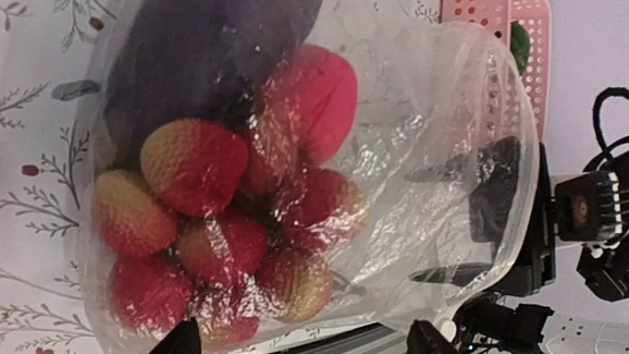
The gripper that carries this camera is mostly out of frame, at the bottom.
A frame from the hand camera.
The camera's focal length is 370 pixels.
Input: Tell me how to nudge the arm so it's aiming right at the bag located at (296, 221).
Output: Left 0.003 m / up 0.000 m
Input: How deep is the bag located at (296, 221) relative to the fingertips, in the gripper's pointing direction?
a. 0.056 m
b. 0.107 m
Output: a
